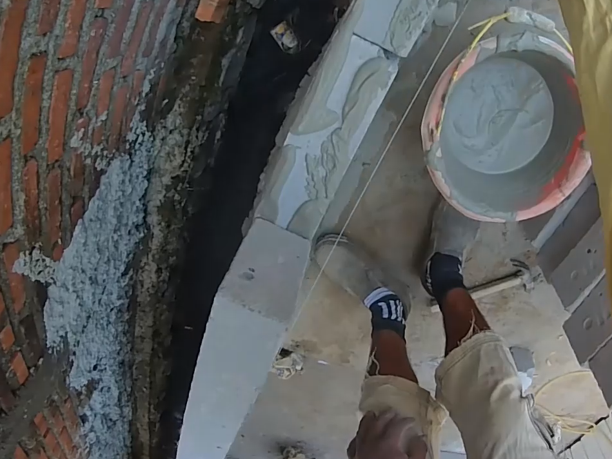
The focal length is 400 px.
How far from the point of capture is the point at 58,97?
1.746ft

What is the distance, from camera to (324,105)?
1.727 ft

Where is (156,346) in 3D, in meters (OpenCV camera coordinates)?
(-0.737, 0.566, 1.765)

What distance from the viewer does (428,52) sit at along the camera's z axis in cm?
64.4

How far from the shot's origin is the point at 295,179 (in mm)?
592

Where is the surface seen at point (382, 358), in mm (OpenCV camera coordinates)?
(136, 243, 709)

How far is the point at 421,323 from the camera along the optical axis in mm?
979

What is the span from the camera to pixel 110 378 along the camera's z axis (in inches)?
51.87

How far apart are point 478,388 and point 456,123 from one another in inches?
17.04

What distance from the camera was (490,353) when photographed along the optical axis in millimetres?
551

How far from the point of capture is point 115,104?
2.368ft

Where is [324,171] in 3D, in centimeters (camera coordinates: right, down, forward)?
(2.7, -8.4, 57.6)

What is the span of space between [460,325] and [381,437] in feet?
0.81

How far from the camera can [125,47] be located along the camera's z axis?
0.65m

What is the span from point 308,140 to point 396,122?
25.3cm
